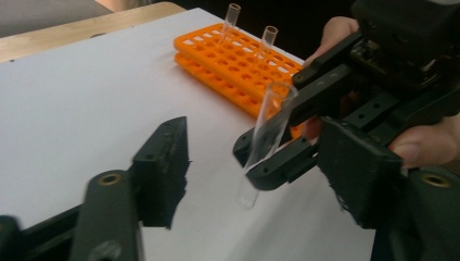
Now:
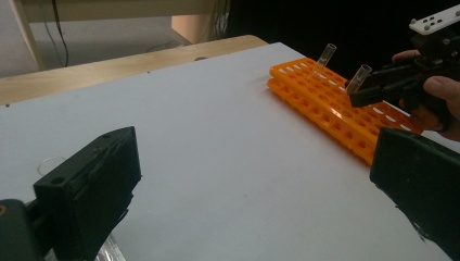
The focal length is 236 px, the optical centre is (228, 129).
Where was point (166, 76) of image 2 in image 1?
[40, 63]
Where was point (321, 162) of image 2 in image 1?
hidden
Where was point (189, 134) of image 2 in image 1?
[64, 137]
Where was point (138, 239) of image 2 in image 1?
out of view
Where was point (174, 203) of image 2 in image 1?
hidden
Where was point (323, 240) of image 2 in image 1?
[230, 242]
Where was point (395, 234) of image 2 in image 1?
[311, 213]
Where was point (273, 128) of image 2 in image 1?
[181, 113]
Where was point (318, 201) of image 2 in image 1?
[228, 194]
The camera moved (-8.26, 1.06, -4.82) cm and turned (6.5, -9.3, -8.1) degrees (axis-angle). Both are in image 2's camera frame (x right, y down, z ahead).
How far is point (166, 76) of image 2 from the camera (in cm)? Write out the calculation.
Match in image 1: (40, 63)
Lens distortion: small
Without the rotation = (40, 63) rotated by (-6.5, 9.3, 8.1) degrees = (107, 76)
Disparity in x = 107 − 166 = -59 px
Pixels from centre = 107 − 228 = -121 px
Depth = (focal length × move right − pixels from centre × move ahead) / disparity = (236 × (-8.26) − (-121) × (-4.82)) / (-59) = (-1949.36 − 583.22) / (-59) = -2532.58 / (-59) = 42.9 cm
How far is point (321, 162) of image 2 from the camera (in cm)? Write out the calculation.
Match in image 1: hidden, so can't triangulate
Depth ≈ 33.8 cm
